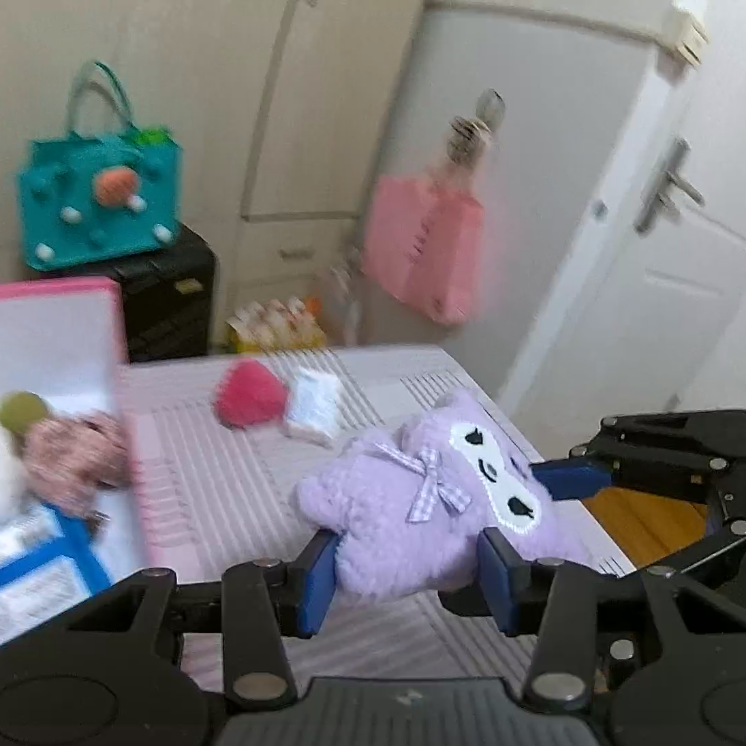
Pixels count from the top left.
To focus on the pink pompom located at column 250, row 395 instead of the purple plush located at column 409, row 503, should a photographer set the lens nearer or farther? Answer: Farther.
Stitching this image onto the right end of a panorama, would the pink box located at column 50, row 339 sit nearer the stitch line than the far edge? Answer: Yes.
An arm moving in from the image's right side grabs the first object it reaches horizontally. Which is it, the purple plush located at column 409, row 503 or the pink pompom located at column 250, row 395? Answer: The purple plush.
Poking the pink pompom located at column 250, row 395 so it moves toward the image's vertical centre line: left or right side? Answer: Left.
If x were measured leftward from the right edge, which of the pink box located at column 50, row 339 and the image centre would have the higher x, the object or the centre? Answer: The object.
